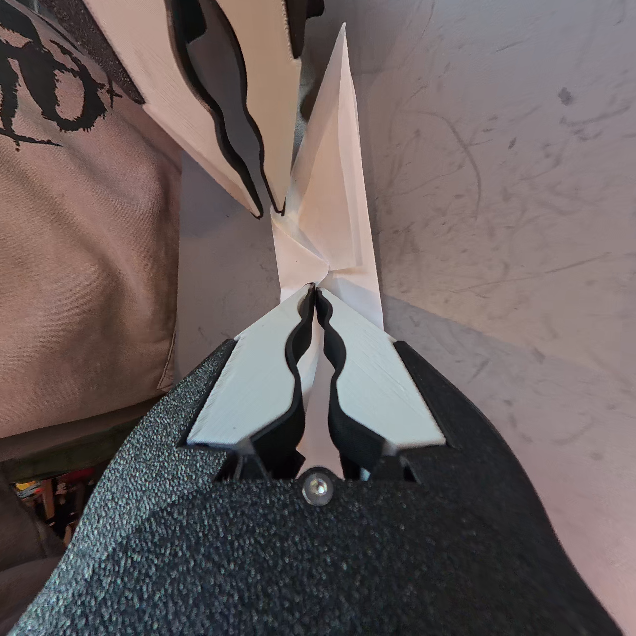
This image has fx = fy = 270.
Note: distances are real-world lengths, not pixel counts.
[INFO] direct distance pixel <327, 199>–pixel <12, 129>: 23.5 cm
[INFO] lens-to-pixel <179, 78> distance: 9.9 cm
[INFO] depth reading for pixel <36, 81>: 19.5 cm
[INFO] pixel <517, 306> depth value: 9.8 cm
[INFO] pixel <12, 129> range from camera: 18.8 cm
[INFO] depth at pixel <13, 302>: 20.0 cm
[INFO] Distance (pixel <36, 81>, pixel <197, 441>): 29.9 cm
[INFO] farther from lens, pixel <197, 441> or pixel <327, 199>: Pixel <327, 199>
